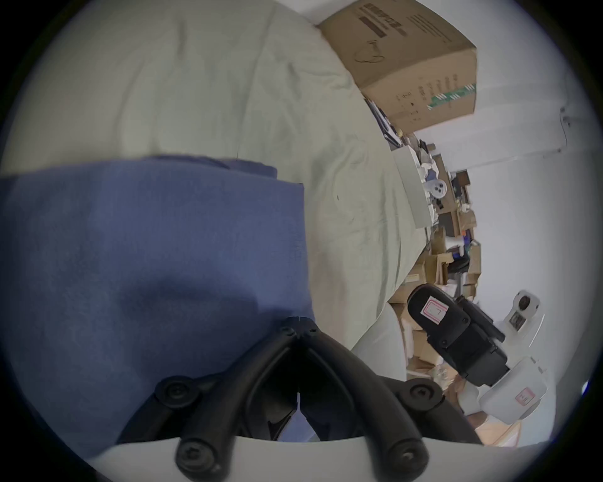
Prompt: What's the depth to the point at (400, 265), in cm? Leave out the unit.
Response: 33.8

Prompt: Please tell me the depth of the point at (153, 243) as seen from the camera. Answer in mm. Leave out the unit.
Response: 70

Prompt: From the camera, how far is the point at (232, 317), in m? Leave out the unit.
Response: 0.096

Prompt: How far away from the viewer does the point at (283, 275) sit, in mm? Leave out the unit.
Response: 126

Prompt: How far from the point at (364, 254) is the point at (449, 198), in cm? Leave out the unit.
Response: 138.4

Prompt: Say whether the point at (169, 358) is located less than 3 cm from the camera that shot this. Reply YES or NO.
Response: NO.

